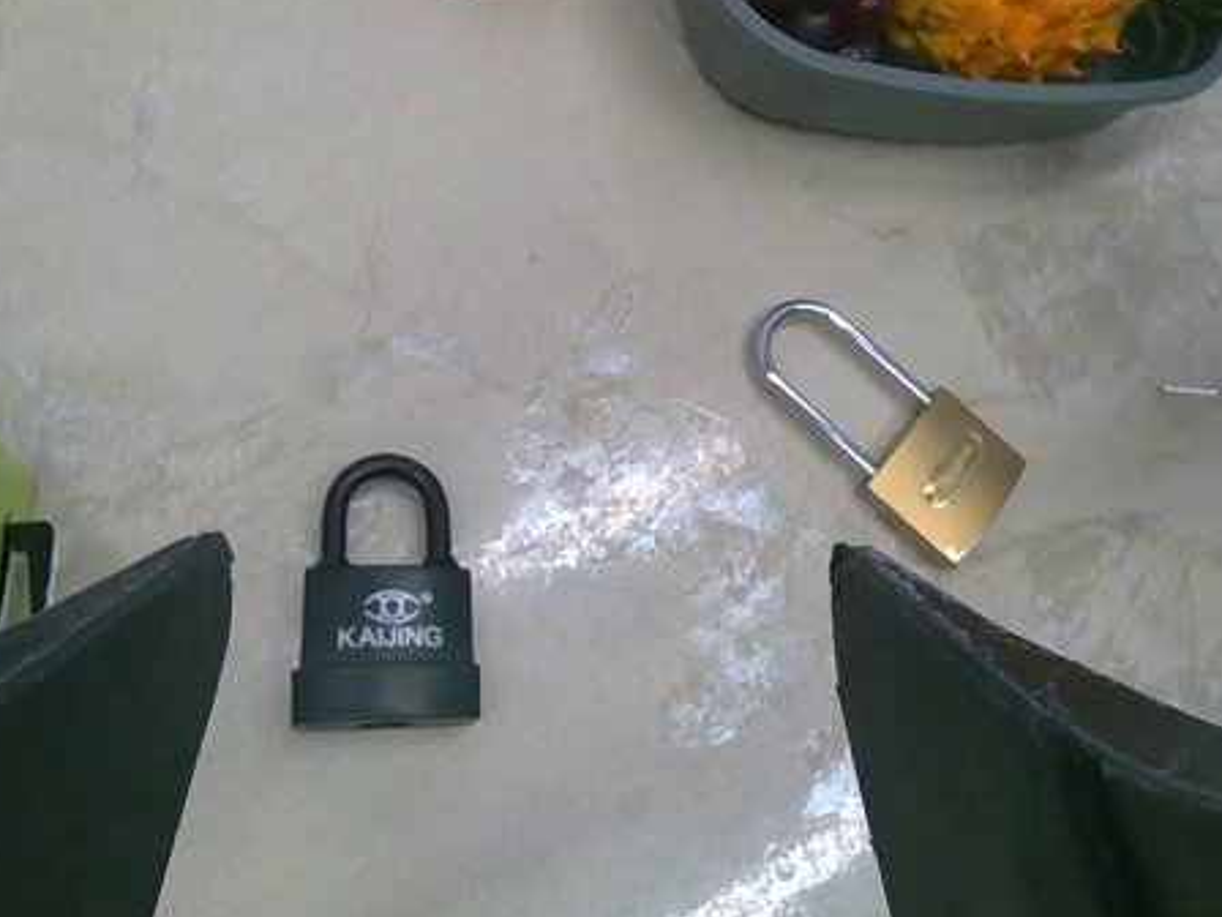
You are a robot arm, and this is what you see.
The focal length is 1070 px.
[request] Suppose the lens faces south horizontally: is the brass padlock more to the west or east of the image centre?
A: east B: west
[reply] B
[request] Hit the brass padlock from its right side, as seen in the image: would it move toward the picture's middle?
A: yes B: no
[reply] A
